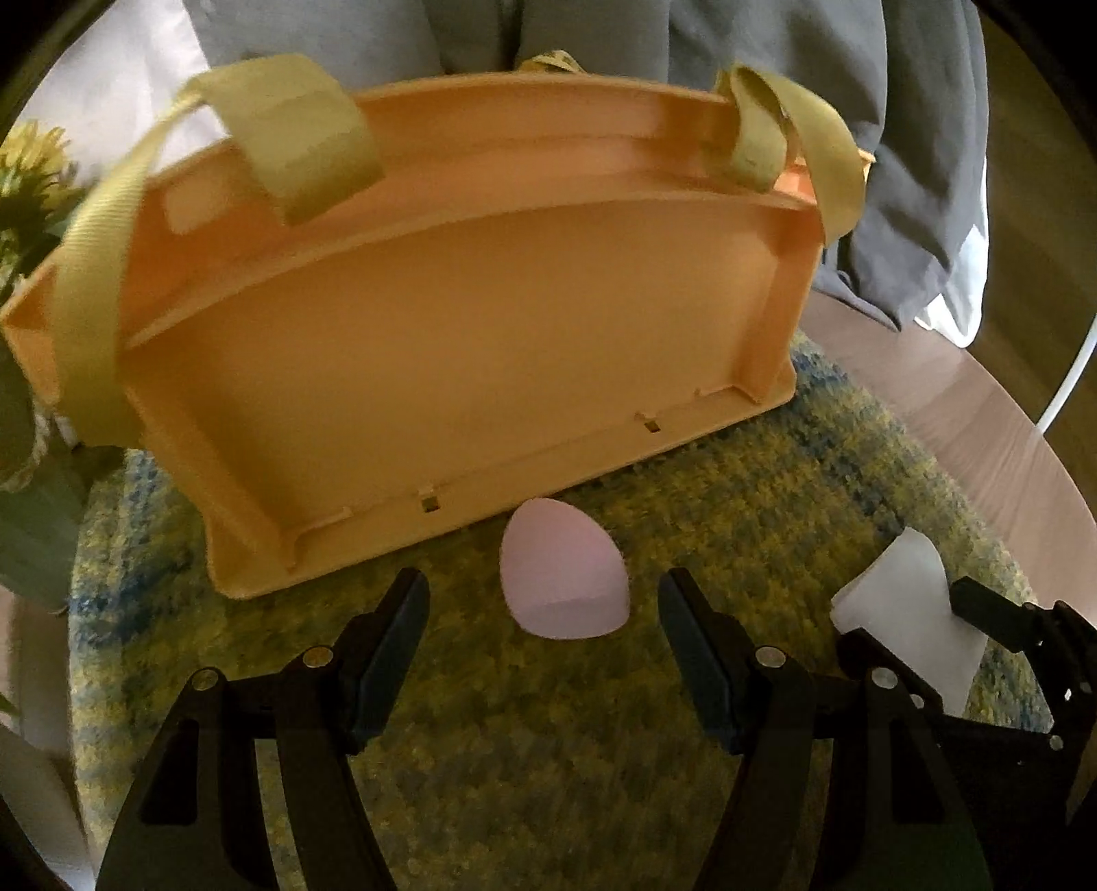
(1) Seen from the camera, which is farther off, the cloth at <527, 762> or the yellow strap at <306, 143>?
A) the cloth
B) the yellow strap
Solution: A
(2) How wide does the pink egg-shaped sponge at <561, 567> measure?
A) 1.9 centimetres
B) 3.6 centimetres
C) 7.1 centimetres
Solution: B
